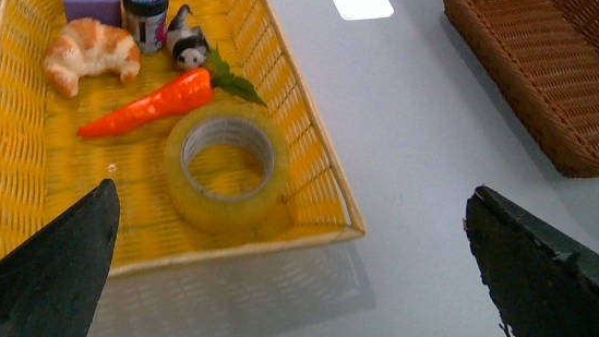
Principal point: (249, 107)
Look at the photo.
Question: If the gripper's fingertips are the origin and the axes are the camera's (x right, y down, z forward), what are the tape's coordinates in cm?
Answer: (-3.9, -0.6, 31.0)

